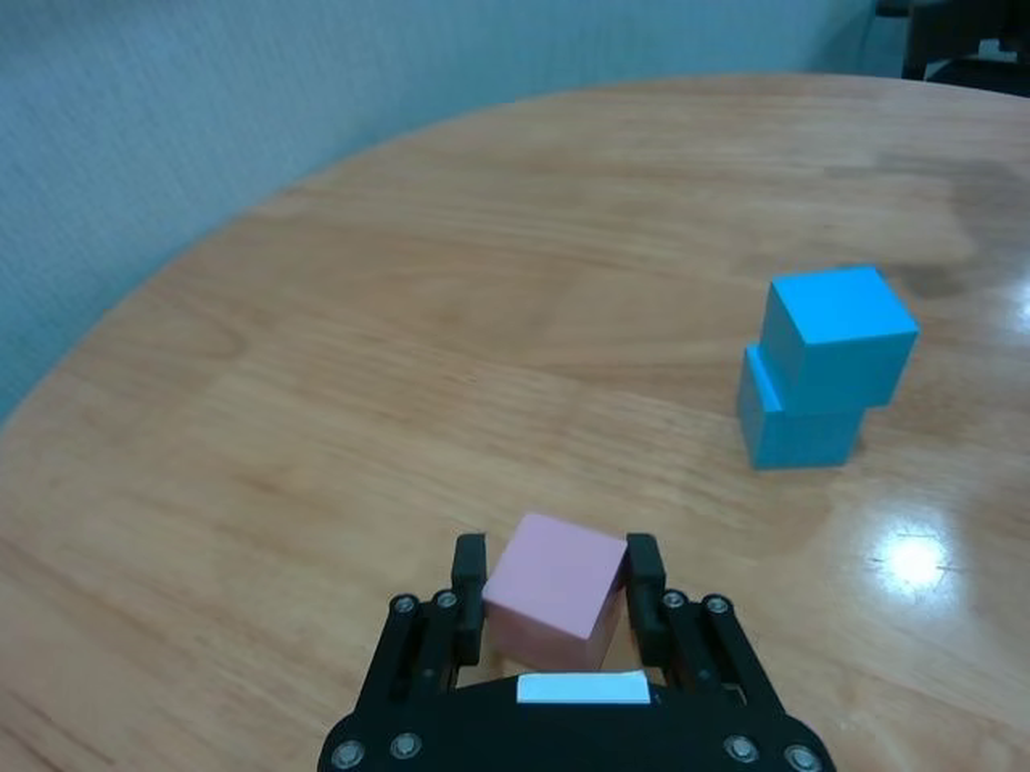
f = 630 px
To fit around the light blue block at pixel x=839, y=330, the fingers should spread 4 centimetres.
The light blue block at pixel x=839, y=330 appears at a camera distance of 17 centimetres.
